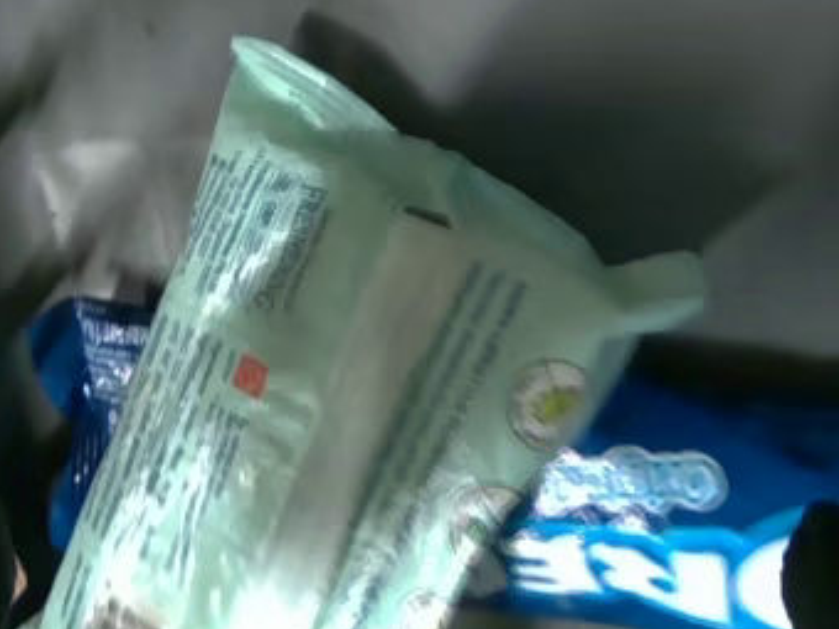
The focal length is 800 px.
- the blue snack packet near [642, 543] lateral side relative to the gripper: right
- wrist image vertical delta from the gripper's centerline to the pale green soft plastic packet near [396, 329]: up 1.1 cm
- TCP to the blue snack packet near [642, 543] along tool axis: 3.4 cm
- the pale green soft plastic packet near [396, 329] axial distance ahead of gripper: 3.1 cm
